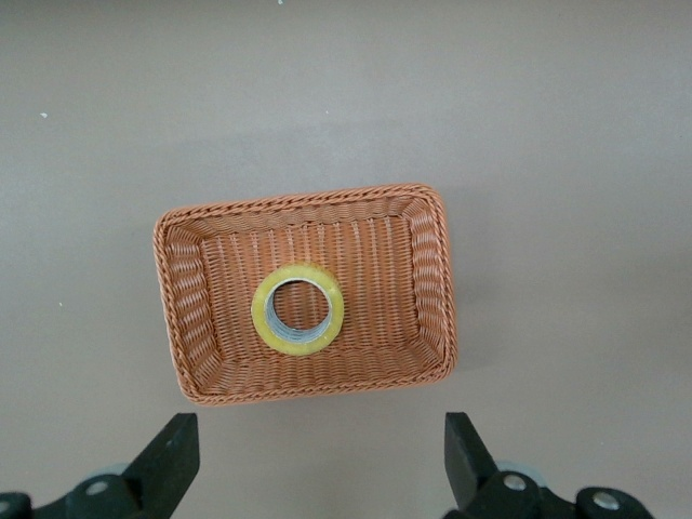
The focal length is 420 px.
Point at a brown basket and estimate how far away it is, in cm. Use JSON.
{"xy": [381, 238], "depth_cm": 54.6}
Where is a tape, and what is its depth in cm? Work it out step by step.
Pixel: (292, 341)
Endpoints: (252, 317), (342, 302)
Apparent span = sqrt((342 - 252)**2 + (317 - 302)**2) = 91 px
Real span ~ 11.1 cm
Distance from the camera = focal length * real span / apparent span = 420 * 11.1 / 91 = 51.2 cm
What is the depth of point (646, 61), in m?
0.523
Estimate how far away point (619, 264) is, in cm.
55.8
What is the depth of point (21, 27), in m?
0.505
